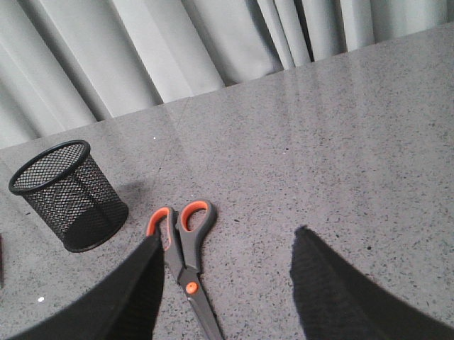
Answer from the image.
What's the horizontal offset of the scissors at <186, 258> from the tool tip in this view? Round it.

Left: 0.04 m

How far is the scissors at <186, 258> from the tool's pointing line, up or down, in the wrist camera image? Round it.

Down: 0.12 m

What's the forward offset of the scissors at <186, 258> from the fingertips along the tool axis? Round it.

0.17 m

